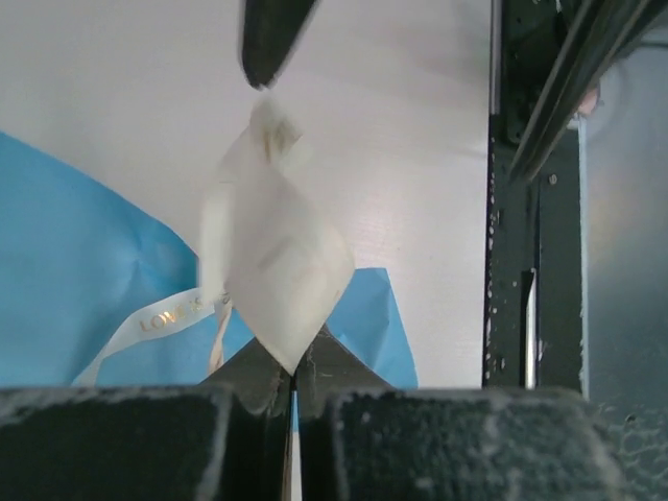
Question: If you measured from the camera, would the point at column 429, row 157 or the point at column 112, row 365 be closer? Answer in a sentence.
Answer: Between the point at column 112, row 365 and the point at column 429, row 157, the nearer to the camera turns out to be the point at column 112, row 365.

Question: Which one is more in the foreground, the point at column 172, row 277 or the point at column 288, row 95? Answer in a sentence.
Answer: From the camera's viewpoint, the closer of the point at column 172, row 277 and the point at column 288, row 95 is the point at column 172, row 277.

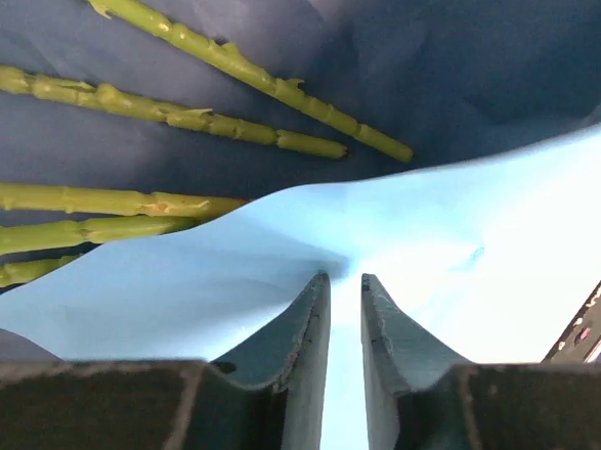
Question: If you measured from the camera, would the point at column 480, row 181 or the point at column 98, row 290 be closer? Answer in a sentence.
Answer: Between the point at column 98, row 290 and the point at column 480, row 181, the nearer to the camera turns out to be the point at column 98, row 290.

Question: Which one is more in the foreground, the point at column 178, row 48 or the point at column 558, row 89? Answer in a sentence.
Answer: From the camera's viewpoint, the closer of the point at column 178, row 48 and the point at column 558, row 89 is the point at column 178, row 48.

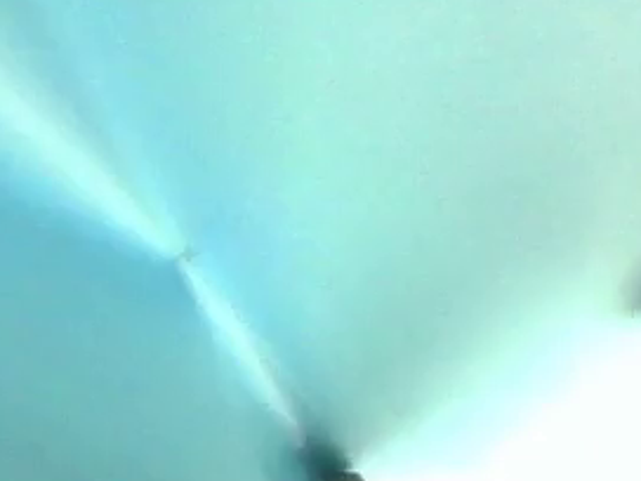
Question: If you measured from the camera, would the point at column 217, row 145 or the point at column 524, row 265 be closer? Answer in a sentence.
Answer: Between the point at column 524, row 265 and the point at column 217, row 145, the nearer to the camera turns out to be the point at column 217, row 145.

Question: Which one is more in the foreground, the point at column 470, row 220 or the point at column 104, row 152? Answer in a sentence.
Answer: From the camera's viewpoint, the closer of the point at column 470, row 220 and the point at column 104, row 152 is the point at column 104, row 152.

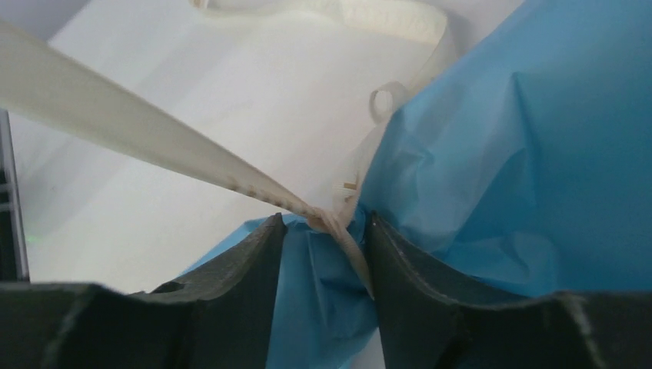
Question: If you measured from the camera, would the point at column 423, row 28 or the point at column 284, row 47 be closer? Answer in a sentence.
Answer: Between the point at column 284, row 47 and the point at column 423, row 28, the nearer to the camera turns out to be the point at column 423, row 28.

Question: Which one is more in the foreground, the point at column 384, row 69 or the point at column 417, row 176? Answer in a sentence.
Answer: From the camera's viewpoint, the closer of the point at column 384, row 69 and the point at column 417, row 176 is the point at column 417, row 176.

